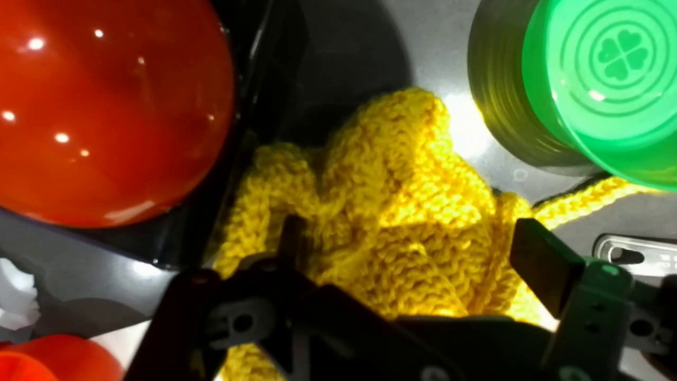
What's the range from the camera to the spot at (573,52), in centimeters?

Approximately 18.9 cm.

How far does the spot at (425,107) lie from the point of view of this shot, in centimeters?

Approximately 17.3 cm.

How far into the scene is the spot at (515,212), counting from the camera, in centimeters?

Approximately 17.7 cm.

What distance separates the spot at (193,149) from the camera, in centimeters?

Approximately 11.6 cm.

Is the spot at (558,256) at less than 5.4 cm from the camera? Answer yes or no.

No.

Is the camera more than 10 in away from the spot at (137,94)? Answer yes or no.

No.

